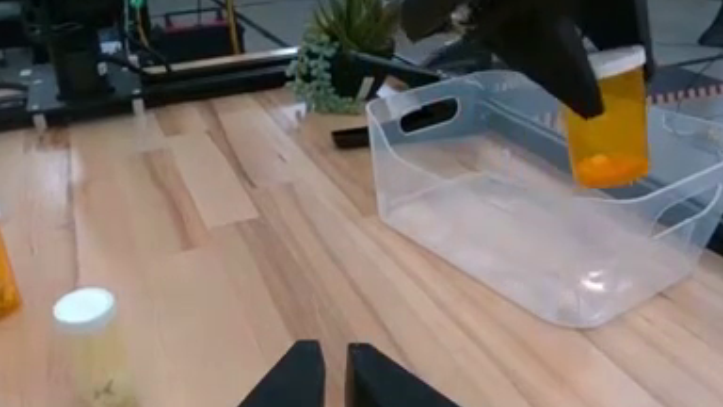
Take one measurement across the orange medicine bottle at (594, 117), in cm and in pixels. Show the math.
True size: about 4.3 cm
Edge pixels: (564, 119), (646, 116)
Size in the image = sqrt((646 - 564)^2 + (119 - 116)^2) = 82 px
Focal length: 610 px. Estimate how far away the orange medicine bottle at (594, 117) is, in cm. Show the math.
Distance = focal length * true size / size in the image = 610 * 4.3 / 82 = 32.0 cm
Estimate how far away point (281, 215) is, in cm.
47.2
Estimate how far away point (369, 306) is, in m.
0.367
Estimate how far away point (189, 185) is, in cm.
52.7
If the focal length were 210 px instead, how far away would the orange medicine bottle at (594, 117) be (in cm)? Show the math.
Distance = focal length * true size / size in the image = 210 * 4.3 / 82 = 11.0 cm
